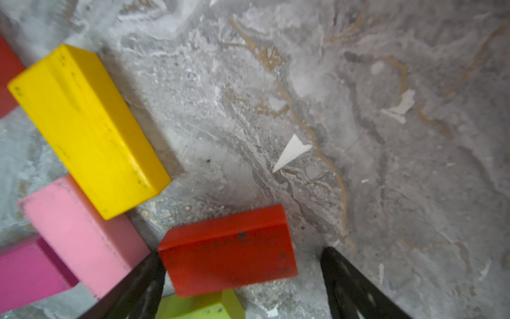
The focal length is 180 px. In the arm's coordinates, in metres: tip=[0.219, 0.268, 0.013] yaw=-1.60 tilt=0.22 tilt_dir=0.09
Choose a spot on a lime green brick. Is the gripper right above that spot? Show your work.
Lime green brick: at (199, 306)
Where the gripper would land: (246, 259)
Error right in the picture ≈ -0.023 m
Error up in the picture ≈ -0.019 m
Picture right, in the arm's axes = (cos(yaw), sin(yaw)) = (cos(-1.60), sin(-1.60)) = (-0.029, -1.000)
Picture up, in the arm's axes = (-sin(yaw), cos(yaw)) = (1.000, -0.029)
Move = error right × picture right + error up × picture up = -0.023 × (-0.029, -1.000) + (-0.019) × (1.000, -0.029) = (-0.018, 0.024) m
Goal = tip + move = (0.219, 0.268) + (-0.018, 0.024) = (0.201, 0.292) m
Distance to move = √((-0.018)² + 0.024²) = 0.030 m
Lined up (within 0.02 m)? 0.030 ≥ 0.02, so no
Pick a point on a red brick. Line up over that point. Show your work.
Red brick: at (228, 248)
Where the gripper would land: (246, 259)
Error right in the picture ≈ -0.007 m
Error up in the picture ≈ 0.017 m
Picture right, in the arm's axes = (cos(yaw), sin(yaw)) = (cos(-1.60), sin(-1.60)) = (-0.029, -1.000)
Picture up, in the arm's axes = (-sin(yaw), cos(yaw)) = (1.000, -0.029)
Move = error right × picture right + error up × picture up = -0.007 × (-0.029, -1.000) + 0.017 × (1.000, -0.029) = (0.017, 0.007) m
Goal = tip + move = (0.219, 0.268) + (0.017, 0.007) = (0.236, 0.275) m
Distance to move = √(0.017² + 0.007²) = 0.018 m
Lined up to begin with (within 0.02 m)? 0.018 < 0.02, so yes
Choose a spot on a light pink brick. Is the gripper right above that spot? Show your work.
Light pink brick: at (79, 238)
Where the gripper would land: (246, 259)
Error right in the picture ≈ -0.075 m
Error up in the picture ≈ 0.019 m
Picture right, in the arm's axes = (cos(yaw), sin(yaw)) = (cos(-1.60), sin(-1.60)) = (-0.029, -1.000)
Picture up, in the arm's axes = (-sin(yaw), cos(yaw)) = (1.000, -0.029)
Move = error right × picture right + error up × picture up = -0.075 × (-0.029, -1.000) + 0.019 × (1.000, -0.029) = (0.021, 0.074) m
Goal = tip + move = (0.219, 0.268) + (0.021, 0.074) = (0.240, 0.342) m
Distance to move = √(0.021² + 0.074²) = 0.077 m
Lined up (within 0.02 m)? 0.077 ≥ 0.02, so no
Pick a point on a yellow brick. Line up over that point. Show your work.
Yellow brick: at (85, 129)
Where the gripper would land: (246, 259)
Error right in the picture ≈ -0.062 m
Error up in the picture ≈ 0.065 m
Picture right, in the arm's axes = (cos(yaw), sin(yaw)) = (cos(-1.60), sin(-1.60)) = (-0.029, -1.000)
Picture up, in the arm's axes = (-sin(yaw), cos(yaw)) = (1.000, -0.029)
Move = error right × picture right + error up × picture up = -0.062 × (-0.029, -1.000) + 0.065 × (1.000, -0.029) = (0.067, 0.060) m
Goal = tip + move = (0.219, 0.268) + (0.067, 0.060) = (0.286, 0.328) m
Distance to move = √(0.067² + 0.060²) = 0.090 m
Lined up to begin with (within 0.02 m)? 0.090 ≥ 0.02, so no
